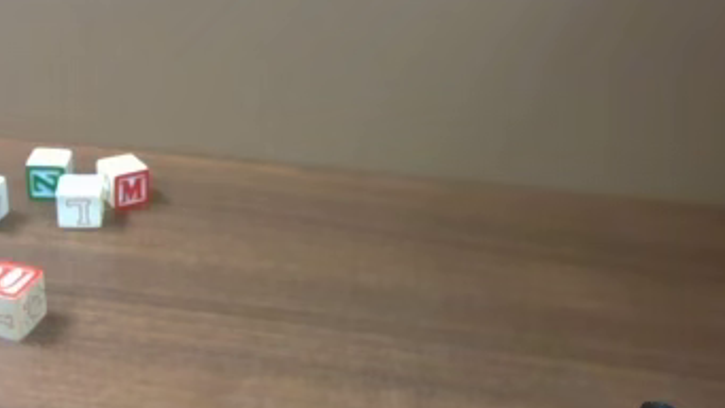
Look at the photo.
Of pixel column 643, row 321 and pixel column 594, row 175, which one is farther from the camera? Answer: pixel column 594, row 175
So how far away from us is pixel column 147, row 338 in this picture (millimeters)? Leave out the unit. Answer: 390
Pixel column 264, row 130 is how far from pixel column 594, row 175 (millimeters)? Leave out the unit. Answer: 307
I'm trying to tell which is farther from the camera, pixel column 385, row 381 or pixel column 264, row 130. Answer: pixel column 264, row 130
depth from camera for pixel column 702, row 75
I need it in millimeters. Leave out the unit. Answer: 619
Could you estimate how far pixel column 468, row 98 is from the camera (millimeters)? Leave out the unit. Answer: 617
